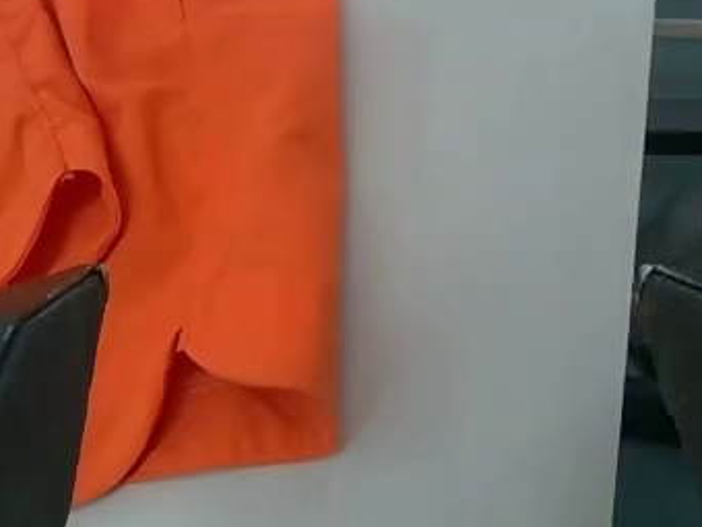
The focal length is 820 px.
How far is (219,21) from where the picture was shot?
0.25 metres

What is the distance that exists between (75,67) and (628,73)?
169mm

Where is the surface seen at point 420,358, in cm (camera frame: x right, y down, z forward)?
(1.7, 2.3, 20.3)

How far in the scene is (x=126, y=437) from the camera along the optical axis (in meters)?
0.20

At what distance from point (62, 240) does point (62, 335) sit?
16.5 centimetres

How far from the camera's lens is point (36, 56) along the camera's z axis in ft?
0.86

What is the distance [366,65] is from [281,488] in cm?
13.3

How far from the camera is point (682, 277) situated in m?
0.10

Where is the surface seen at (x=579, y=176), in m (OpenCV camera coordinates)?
(0.060, -0.023, 0.219)

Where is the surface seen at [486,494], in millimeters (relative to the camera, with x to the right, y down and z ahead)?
(30, 52, 184)

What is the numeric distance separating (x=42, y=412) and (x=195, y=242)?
144mm

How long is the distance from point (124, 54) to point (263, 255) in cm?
10.0

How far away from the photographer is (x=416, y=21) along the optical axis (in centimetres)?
26.0

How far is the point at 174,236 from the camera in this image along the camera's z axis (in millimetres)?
226

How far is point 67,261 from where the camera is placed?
0.24 m

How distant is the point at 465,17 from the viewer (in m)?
0.26

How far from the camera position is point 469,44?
25.1 centimetres

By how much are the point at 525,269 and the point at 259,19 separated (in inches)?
4.40
